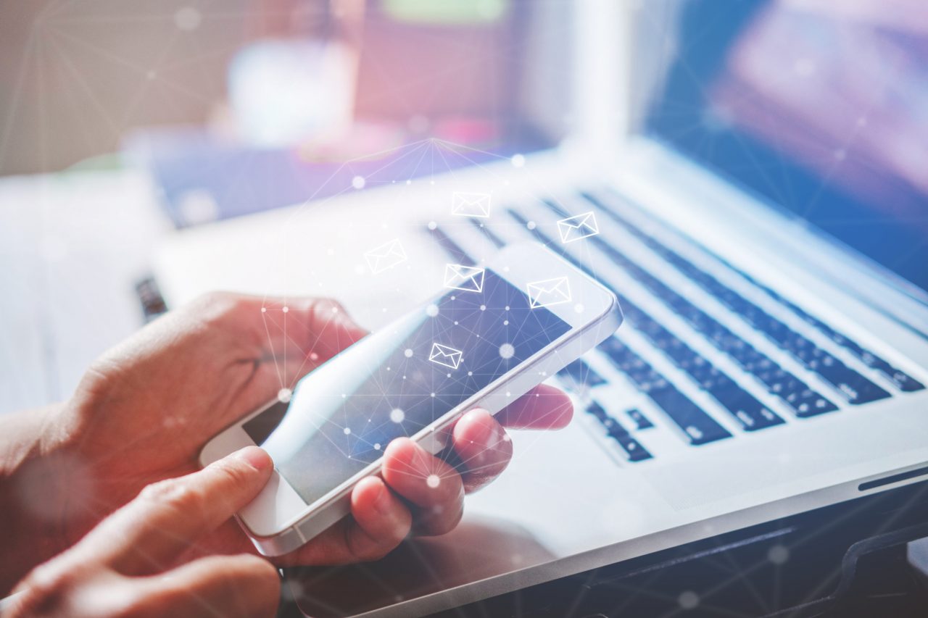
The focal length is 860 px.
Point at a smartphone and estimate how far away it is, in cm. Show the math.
Position in the image: (415, 384)
Edge pixels: (241, 514), (586, 277)
Size in the image = √((586 - 241)² + (514 - 277)²) = 419 px
True size ≈ 11.3 cm
Distance from the camera = focal length · true size / size in the image = 860 · 11.3 / 419 = 23.2 cm
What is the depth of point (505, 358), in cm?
22.9
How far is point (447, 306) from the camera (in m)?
0.25
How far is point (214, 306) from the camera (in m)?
0.27
